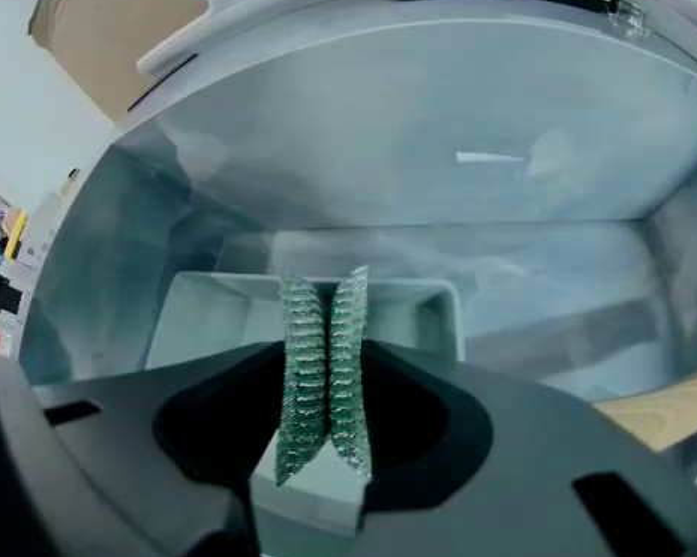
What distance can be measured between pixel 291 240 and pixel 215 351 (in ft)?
0.368

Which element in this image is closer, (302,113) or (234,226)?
(302,113)

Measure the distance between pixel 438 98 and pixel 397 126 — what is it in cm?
2.1

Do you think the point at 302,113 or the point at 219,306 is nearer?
the point at 302,113

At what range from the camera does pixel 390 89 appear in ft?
0.216

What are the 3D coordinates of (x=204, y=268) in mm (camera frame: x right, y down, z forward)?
(-131, -5, 184)

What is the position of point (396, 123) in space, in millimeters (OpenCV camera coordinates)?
(22, -65, 81)

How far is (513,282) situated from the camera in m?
0.138

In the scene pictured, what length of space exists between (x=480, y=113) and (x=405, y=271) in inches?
4.18

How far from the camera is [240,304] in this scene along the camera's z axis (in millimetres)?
174

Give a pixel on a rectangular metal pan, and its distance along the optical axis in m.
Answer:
(429,306), 0.140 m

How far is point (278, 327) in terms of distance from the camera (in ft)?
0.533

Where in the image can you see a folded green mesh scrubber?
(305, 352)

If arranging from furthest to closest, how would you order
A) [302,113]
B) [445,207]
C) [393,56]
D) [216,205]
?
[216,205] → [445,207] → [302,113] → [393,56]

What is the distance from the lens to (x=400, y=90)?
0.216ft

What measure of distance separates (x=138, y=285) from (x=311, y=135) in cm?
15.4

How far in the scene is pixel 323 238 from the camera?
0.179 m

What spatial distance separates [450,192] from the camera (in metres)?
0.121

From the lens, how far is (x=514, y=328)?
13.2 centimetres
